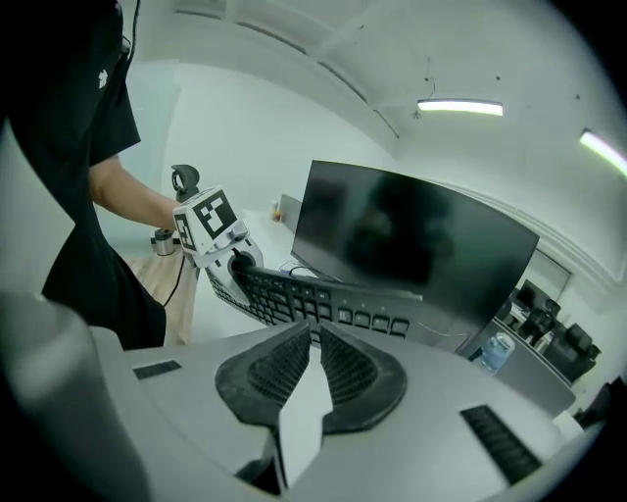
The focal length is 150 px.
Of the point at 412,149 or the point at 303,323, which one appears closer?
the point at 303,323

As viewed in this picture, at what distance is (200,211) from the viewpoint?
0.15 meters

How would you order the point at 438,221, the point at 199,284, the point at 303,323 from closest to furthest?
1. the point at 303,323
2. the point at 438,221
3. the point at 199,284

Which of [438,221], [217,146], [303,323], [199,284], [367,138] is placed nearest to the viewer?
[303,323]

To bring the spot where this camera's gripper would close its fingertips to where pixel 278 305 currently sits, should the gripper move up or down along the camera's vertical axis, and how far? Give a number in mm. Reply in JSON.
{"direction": "down", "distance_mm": 30}

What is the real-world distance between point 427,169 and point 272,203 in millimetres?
3311

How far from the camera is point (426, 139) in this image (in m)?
2.40

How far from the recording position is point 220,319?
34.5cm

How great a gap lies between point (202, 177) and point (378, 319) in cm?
241.1

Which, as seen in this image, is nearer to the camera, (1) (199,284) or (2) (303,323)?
(2) (303,323)

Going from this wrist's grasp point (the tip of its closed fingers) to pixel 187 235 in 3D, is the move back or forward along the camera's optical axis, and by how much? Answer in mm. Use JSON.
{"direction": "forward", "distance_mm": 52}

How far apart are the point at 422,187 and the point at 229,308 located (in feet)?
1.92

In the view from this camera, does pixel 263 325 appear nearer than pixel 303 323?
No

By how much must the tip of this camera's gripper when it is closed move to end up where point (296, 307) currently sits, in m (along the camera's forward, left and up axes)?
(0.080, 0.019, -0.024)

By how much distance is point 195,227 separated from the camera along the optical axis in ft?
0.49

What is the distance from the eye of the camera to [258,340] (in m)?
0.07

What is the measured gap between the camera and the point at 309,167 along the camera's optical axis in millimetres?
2316

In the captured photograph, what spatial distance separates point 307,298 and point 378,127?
4.00 meters

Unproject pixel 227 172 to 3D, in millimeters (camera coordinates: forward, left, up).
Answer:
(1749, 1235, 1076)

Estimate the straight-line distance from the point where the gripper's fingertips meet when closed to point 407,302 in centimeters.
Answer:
9.0

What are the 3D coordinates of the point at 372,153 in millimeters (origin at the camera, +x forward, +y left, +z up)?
(2812, -1252, 2110)

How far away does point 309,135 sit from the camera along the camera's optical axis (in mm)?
2089

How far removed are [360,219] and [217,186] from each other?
0.32 meters

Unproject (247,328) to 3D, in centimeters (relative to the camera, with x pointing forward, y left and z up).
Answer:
(35.4, 18.8, -21.9)

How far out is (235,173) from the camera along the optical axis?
180.8cm

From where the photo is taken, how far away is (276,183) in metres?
2.17

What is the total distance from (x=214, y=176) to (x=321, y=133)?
1.87 meters
